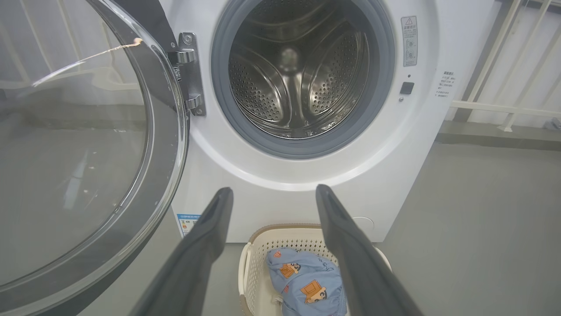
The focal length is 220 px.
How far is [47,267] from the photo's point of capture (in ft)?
0.57

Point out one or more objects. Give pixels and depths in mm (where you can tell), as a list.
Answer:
- door (78, 144)
- clothes (307, 285): 416 mm

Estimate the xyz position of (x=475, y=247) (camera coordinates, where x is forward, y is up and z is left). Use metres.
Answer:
(0.606, -0.276, -0.575)

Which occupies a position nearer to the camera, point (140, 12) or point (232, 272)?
point (140, 12)

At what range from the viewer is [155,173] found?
258 millimetres

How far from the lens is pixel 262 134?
0.44 meters

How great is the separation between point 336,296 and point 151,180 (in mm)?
387

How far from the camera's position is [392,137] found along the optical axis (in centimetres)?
43.9

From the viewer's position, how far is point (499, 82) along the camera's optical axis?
1169mm

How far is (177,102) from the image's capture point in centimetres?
23.1

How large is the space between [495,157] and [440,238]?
78.3 cm

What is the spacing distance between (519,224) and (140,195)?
3.541 ft

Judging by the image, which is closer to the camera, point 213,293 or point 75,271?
point 75,271

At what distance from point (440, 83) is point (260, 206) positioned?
16.90 inches

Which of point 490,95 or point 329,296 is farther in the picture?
point 490,95

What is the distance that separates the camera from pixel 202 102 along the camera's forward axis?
15.22 inches

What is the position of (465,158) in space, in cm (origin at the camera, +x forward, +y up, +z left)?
(102.3, -2.8, -90.7)

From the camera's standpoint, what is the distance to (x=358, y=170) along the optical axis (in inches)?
18.46
